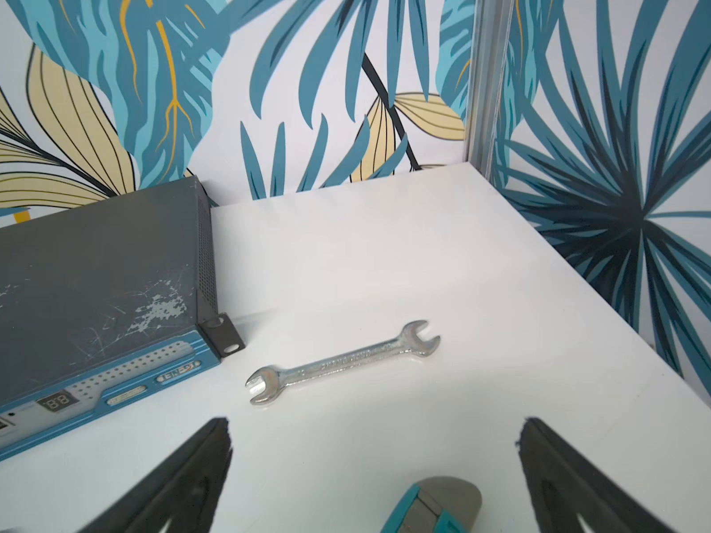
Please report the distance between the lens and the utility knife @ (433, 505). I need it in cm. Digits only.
15.3
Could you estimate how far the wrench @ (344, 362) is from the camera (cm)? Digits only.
24.0
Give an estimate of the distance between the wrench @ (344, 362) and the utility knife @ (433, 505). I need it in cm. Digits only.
10.9
